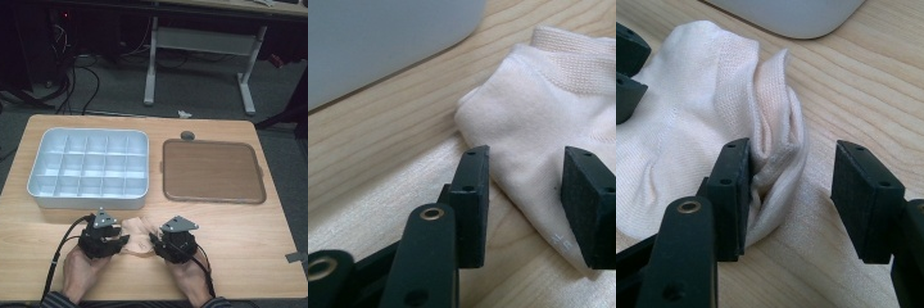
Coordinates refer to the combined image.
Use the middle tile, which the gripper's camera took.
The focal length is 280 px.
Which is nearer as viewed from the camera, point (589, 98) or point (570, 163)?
point (570, 163)

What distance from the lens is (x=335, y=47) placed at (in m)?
0.10

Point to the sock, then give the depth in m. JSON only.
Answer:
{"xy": [592, 122], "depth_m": 0.105}

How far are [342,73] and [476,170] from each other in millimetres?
71

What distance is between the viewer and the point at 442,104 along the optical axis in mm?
133

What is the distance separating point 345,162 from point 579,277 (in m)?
0.10

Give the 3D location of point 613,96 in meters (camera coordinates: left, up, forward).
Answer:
(-0.066, 0.025, 0.114)

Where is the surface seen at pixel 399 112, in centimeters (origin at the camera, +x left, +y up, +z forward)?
(2.7, 1.9, 12.9)

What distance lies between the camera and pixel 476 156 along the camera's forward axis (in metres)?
0.09

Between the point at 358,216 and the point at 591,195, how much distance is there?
8.1cm

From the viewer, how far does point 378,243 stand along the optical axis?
0.10 metres

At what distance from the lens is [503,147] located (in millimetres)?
99

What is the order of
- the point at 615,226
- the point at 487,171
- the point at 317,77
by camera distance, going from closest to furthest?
the point at 615,226 → the point at 487,171 → the point at 317,77

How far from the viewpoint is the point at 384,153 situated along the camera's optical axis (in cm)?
11.9

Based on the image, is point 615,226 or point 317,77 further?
point 317,77

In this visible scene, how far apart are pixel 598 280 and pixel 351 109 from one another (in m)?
0.12

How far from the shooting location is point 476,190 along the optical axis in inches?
2.71

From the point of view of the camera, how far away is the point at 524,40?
0.16 metres
